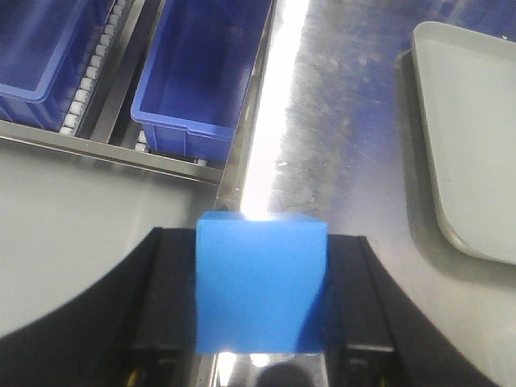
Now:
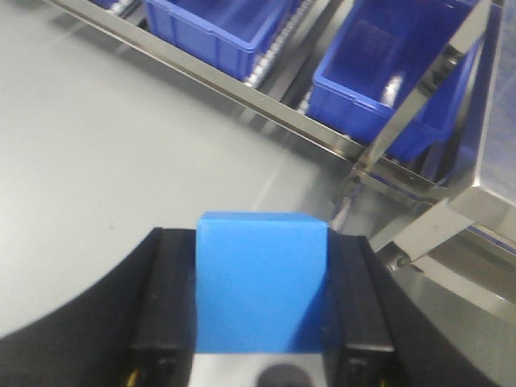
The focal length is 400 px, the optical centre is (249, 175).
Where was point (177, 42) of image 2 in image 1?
out of view
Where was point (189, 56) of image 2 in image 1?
out of view
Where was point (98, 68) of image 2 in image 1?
out of view
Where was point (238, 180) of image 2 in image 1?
[91, 241]
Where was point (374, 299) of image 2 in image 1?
on the gripper
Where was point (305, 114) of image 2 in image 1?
[147, 148]
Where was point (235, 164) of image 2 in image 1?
[84, 223]
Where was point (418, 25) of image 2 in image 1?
[249, 17]
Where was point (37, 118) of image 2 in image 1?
out of view
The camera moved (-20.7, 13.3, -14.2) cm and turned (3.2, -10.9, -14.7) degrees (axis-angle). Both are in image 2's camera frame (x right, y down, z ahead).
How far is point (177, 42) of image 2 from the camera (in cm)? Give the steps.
In image 1: out of view, so can't triangulate
Depth: about 110.5 cm
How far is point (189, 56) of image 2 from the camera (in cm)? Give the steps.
In image 1: out of view, so can't triangulate
Depth: about 112.1 cm
